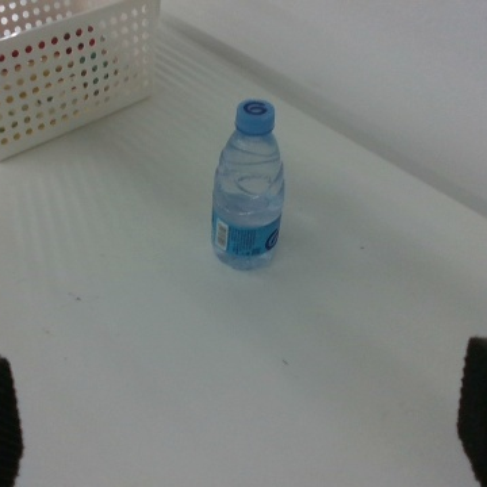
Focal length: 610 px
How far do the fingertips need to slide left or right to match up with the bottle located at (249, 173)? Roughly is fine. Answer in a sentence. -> The arm's lateral step to align the jaws with the bottle located at (249, 173) is 0.02 m to the right.
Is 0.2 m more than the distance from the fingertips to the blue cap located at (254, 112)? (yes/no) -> no
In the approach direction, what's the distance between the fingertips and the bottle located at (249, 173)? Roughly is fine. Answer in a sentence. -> The along-axis distance from the fingertips to the bottle located at (249, 173) works out to 0.41 m.
